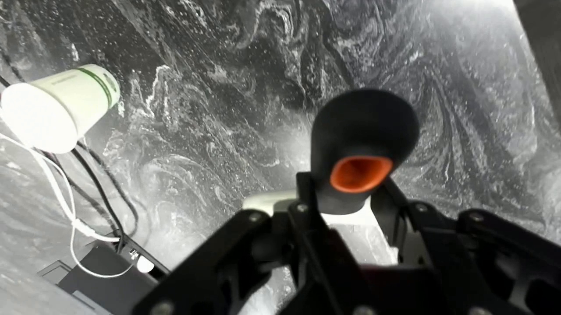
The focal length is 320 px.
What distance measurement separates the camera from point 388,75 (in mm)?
374

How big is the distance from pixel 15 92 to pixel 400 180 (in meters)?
0.481

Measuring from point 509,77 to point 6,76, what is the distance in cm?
68.3

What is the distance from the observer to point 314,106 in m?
0.414

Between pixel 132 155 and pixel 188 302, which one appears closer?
pixel 188 302

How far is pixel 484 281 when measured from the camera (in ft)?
0.264

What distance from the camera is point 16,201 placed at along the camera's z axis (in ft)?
2.237

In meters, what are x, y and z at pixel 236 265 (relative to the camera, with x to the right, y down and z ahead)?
(-0.014, 0.033, 0.099)

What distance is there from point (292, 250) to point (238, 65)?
0.327 meters

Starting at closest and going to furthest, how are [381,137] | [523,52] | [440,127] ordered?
[381,137]
[523,52]
[440,127]

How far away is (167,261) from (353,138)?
679 mm

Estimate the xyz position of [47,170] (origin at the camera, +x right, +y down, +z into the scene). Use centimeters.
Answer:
(-42.9, 2.3, 58.9)

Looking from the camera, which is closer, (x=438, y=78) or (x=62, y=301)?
(x=438, y=78)

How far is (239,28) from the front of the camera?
1.243 ft

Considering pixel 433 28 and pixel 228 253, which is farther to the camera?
pixel 433 28

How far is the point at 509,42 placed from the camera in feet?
1.091

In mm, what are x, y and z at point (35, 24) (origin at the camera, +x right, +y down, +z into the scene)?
(-330, -180, 431)

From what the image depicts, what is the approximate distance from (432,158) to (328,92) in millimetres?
165

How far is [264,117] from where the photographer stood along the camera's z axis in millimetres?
438

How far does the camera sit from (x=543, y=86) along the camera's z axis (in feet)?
1.148

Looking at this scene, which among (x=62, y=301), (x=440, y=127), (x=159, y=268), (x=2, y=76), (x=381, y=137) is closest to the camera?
(x=381, y=137)

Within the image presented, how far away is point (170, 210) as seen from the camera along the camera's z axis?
0.593 metres

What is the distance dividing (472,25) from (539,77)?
3.77 inches
